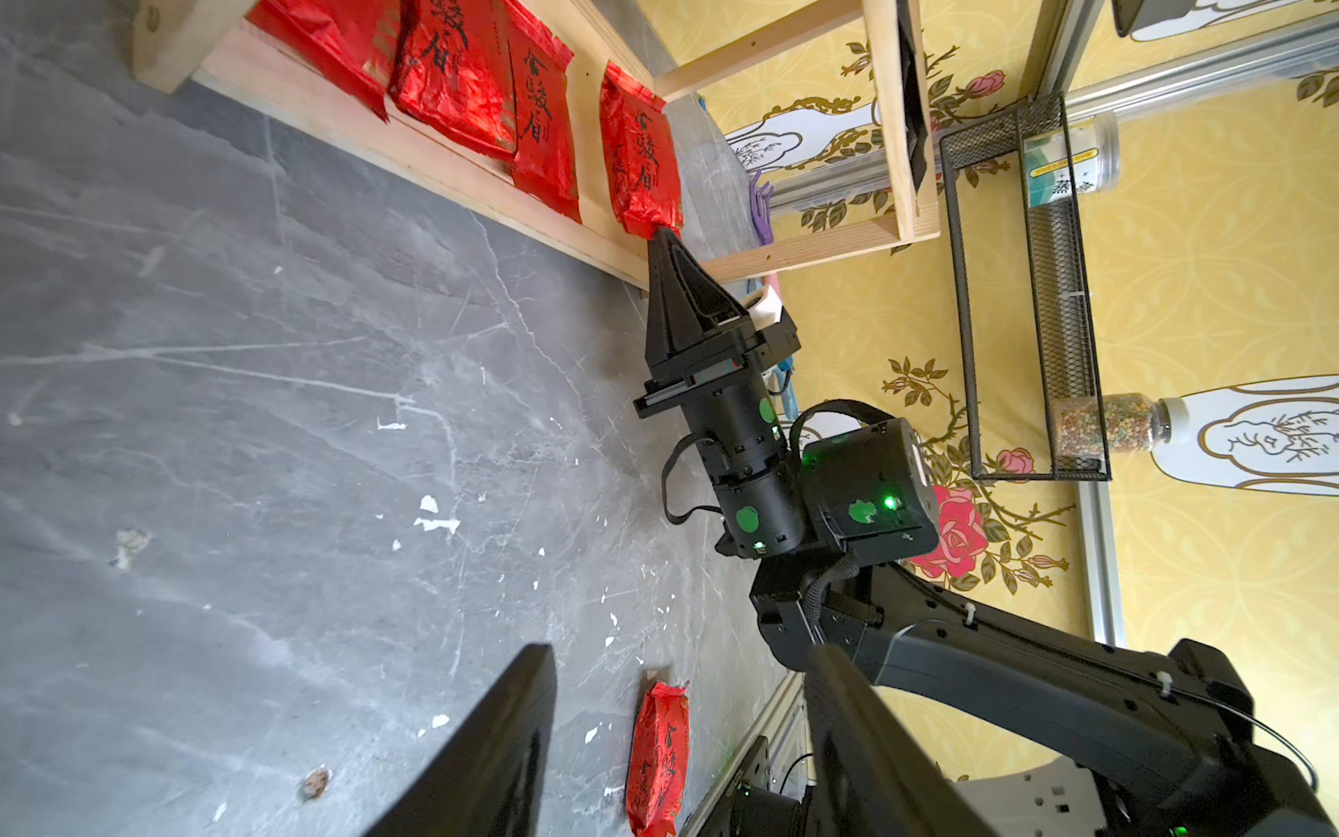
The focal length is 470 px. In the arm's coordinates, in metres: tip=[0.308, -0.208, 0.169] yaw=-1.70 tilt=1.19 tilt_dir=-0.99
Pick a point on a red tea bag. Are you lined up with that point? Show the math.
Red tea bag: at (541, 56)
Spot straight below the gripper: (275, 595)
Offset right in the picture ~ 0.074 m
Offset up in the picture ~ 0.262 m
Picture right, in the arm's axes = (cos(yaw), sin(yaw)) = (cos(-1.70), sin(-1.70)) = (-0.129, -0.992)
Picture up, in the arm's axes = (-sin(yaw), cos(yaw)) = (0.992, -0.129)
Move = offset right * picture right + offset up * picture up = 0.074 * (-0.129, -0.992) + 0.262 * (0.992, -0.129) = (0.250, -0.107) m
Target = tip + move = (0.308, -0.208) + (0.250, -0.107) = (0.558, -0.315) m
Length of the move = sqrt(0.250**2 + (-0.107)**2) = 0.272 m
Lined up (within 0.02 m)? 0.272 >= 0.02, so no
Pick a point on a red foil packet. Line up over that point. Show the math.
Red foil packet: at (657, 768)
Spot straight below the gripper: (275, 595)
Offset right in the picture ~ 0.240 m
Offset up in the picture ~ -0.149 m
Picture right, in the arm's axes = (cos(yaw), sin(yaw)) = (cos(-1.70), sin(-1.70)) = (-0.129, -0.992)
Picture up, in the arm's axes = (-sin(yaw), cos(yaw)) = (0.992, -0.129)
Move = offset right * picture right + offset up * picture up = 0.240 * (-0.129, -0.992) + (-0.149) * (0.992, -0.129) = (-0.179, -0.219) m
Target = tip + move = (0.308, -0.208) + (-0.179, -0.219) = (0.129, -0.427) m
Length of the move = sqrt((-0.179)**2 + (-0.219)**2) = 0.283 m
Lined up to begin with (within 0.02 m)? 0.283 >= 0.02, so no
